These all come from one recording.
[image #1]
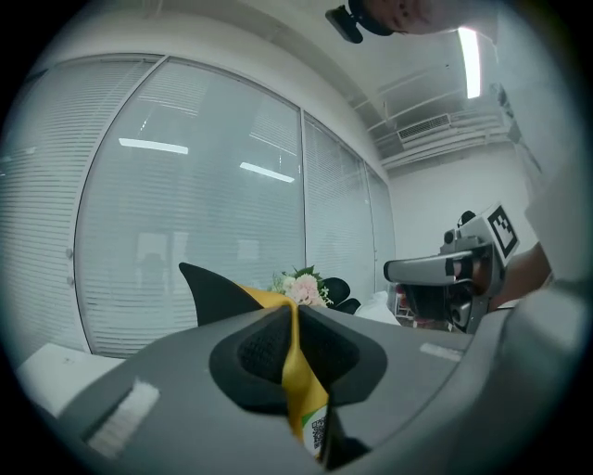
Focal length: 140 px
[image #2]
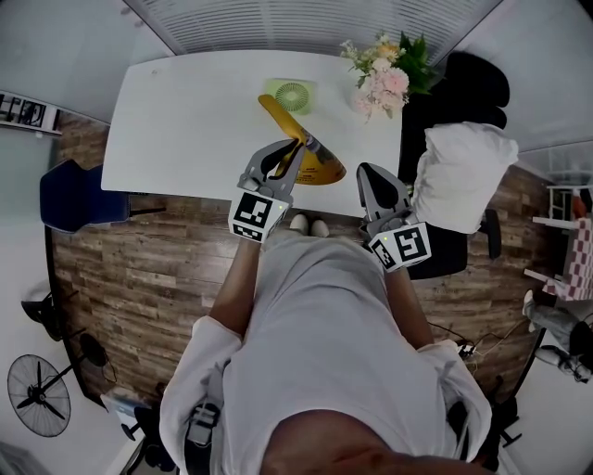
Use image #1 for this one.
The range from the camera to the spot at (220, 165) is 53.9cm.
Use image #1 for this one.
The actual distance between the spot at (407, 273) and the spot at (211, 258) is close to 58.6cm.
